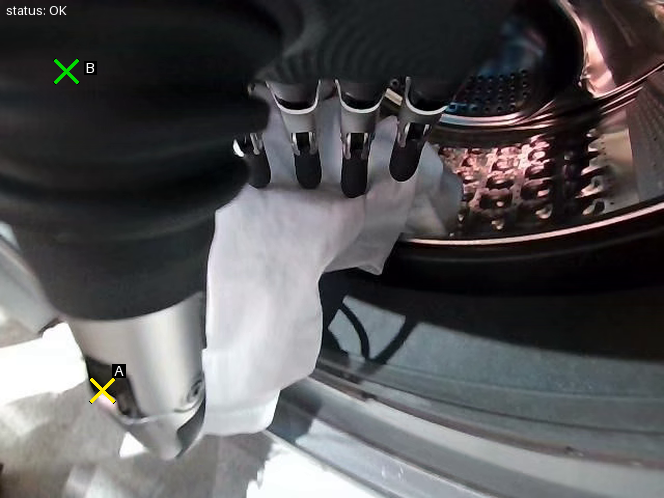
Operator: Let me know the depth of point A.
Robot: ~7.5cm
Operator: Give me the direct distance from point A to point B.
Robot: ~6.6cm
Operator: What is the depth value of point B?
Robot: ~4.0cm
